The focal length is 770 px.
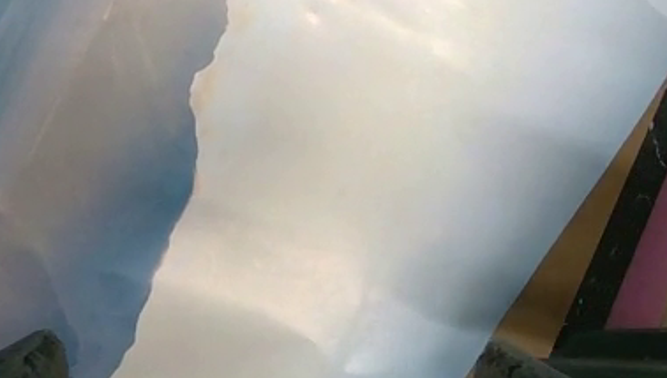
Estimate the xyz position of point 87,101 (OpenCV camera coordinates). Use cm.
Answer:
(-5.8, -2.0, 17.9)

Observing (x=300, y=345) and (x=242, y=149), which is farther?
(x=300, y=345)

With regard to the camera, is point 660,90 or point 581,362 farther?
point 660,90

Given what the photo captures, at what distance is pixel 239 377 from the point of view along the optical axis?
21.2cm

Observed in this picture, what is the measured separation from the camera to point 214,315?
204mm

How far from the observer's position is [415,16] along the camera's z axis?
19.8cm

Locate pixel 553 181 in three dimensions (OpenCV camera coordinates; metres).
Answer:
(0.063, -0.002, 0.226)

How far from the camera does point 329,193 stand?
20.5 cm

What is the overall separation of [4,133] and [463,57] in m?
0.12

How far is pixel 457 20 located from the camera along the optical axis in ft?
0.66

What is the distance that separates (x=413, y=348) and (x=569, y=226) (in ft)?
0.19

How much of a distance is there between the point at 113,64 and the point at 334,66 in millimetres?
54

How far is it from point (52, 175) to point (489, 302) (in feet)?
0.43

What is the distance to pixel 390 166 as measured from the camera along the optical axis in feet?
0.68

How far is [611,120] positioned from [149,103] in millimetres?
131

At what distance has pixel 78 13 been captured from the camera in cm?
17.3

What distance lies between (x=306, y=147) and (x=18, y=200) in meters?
0.07

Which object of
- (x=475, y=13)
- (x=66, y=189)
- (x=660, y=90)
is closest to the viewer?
(x=66, y=189)

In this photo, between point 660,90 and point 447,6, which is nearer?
point 447,6

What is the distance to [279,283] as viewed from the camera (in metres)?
0.21

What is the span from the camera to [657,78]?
0.23 metres

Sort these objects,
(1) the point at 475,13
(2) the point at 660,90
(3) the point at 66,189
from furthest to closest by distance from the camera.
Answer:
1. (2) the point at 660,90
2. (1) the point at 475,13
3. (3) the point at 66,189

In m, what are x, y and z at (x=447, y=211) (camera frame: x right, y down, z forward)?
(0.032, 0.007, 0.218)
